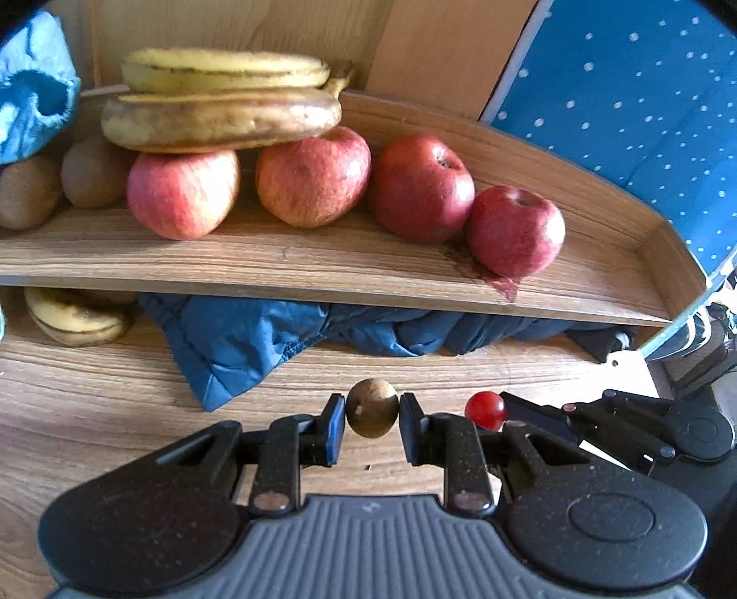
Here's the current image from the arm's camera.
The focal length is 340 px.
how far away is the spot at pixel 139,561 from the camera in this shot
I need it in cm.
4 centimetres
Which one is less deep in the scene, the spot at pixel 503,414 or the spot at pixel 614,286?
the spot at pixel 503,414
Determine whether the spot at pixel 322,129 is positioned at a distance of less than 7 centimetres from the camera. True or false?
false
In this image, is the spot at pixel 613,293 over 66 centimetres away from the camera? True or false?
false
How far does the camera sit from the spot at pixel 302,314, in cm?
20 centimetres
